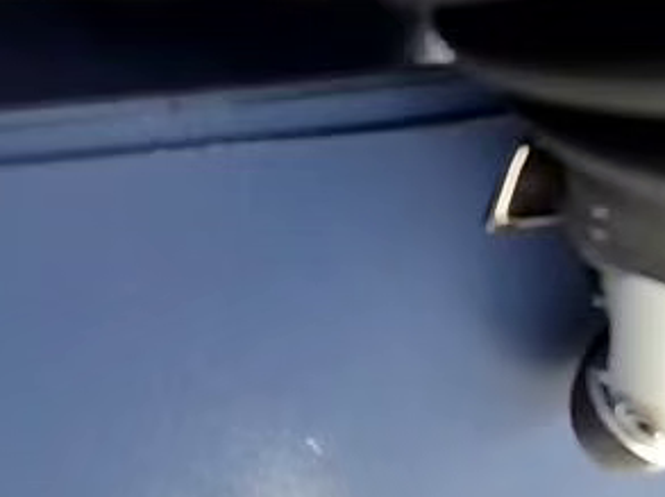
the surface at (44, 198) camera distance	75 mm
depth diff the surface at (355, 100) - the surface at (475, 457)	-38 mm
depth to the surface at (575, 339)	117 mm
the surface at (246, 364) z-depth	97 mm
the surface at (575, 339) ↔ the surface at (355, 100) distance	57 mm
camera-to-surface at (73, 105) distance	73 mm
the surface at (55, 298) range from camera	81 mm
